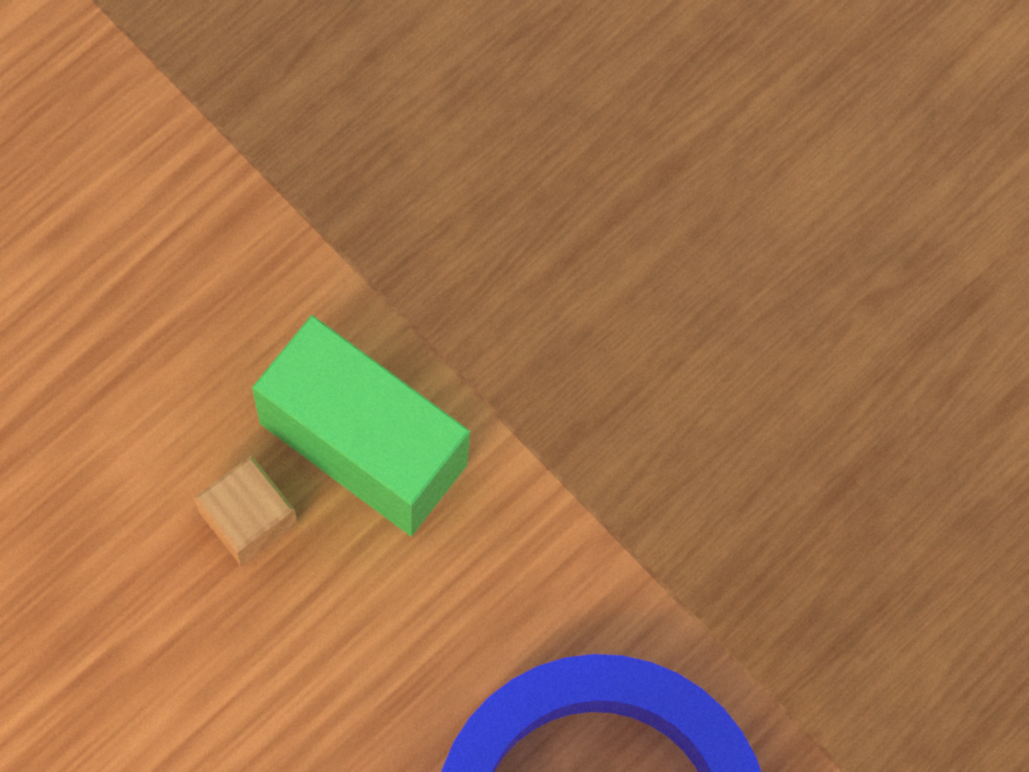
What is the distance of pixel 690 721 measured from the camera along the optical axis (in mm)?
787

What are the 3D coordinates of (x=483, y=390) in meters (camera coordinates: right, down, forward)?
(-0.019, 0.003, 1.494)

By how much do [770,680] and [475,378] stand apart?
0.25m

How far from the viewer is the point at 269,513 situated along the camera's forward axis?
0.80 metres

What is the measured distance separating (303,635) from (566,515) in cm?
9.5

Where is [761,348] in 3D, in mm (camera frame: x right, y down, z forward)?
(150, -23, 1508)

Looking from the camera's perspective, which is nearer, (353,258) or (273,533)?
(273,533)

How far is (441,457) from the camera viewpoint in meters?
0.79

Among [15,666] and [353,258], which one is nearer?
[15,666]

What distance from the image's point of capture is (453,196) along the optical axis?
1.53 meters

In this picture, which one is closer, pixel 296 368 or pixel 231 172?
pixel 296 368

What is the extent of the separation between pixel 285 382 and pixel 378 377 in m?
0.03

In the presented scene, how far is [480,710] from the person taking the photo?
0.79 meters

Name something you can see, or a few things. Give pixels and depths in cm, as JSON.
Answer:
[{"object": "cube", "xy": [246, 510], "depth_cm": 80.1}]

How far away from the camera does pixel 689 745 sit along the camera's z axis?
0.79 meters

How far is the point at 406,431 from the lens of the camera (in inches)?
30.97

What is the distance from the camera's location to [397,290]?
150.9 cm

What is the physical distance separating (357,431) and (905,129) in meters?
0.84
